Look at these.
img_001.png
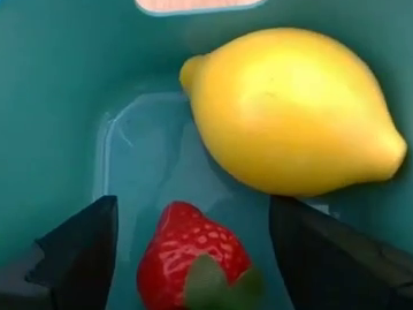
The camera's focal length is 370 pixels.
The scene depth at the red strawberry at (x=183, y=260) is 9.4 centimeters.
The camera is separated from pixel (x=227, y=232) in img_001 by 10.2 centimeters.
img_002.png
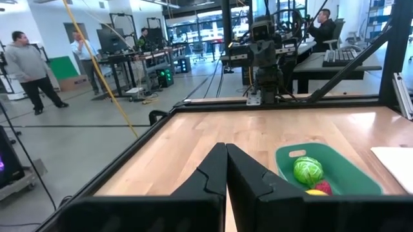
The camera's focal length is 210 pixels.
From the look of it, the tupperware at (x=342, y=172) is 35.1 centimeters from the camera.
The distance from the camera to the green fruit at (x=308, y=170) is 35.3 centimeters.
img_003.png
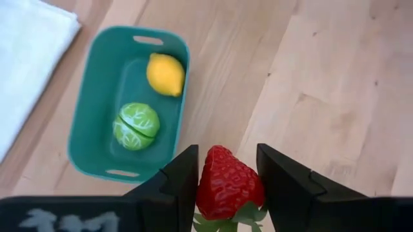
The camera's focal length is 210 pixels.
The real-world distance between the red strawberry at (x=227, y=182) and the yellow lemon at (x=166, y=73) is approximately 17.1 centimeters.
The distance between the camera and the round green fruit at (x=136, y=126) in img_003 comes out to 21.9 centimeters.
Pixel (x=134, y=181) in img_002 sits 45.1 centimeters from the camera.
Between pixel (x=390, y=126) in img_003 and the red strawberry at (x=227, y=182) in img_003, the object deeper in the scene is pixel (x=390, y=126) in img_003.
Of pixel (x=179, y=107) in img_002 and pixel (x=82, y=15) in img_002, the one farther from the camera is pixel (x=82, y=15) in img_002.
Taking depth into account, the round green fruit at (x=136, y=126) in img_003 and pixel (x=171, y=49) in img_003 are 9.3 centimeters apart.
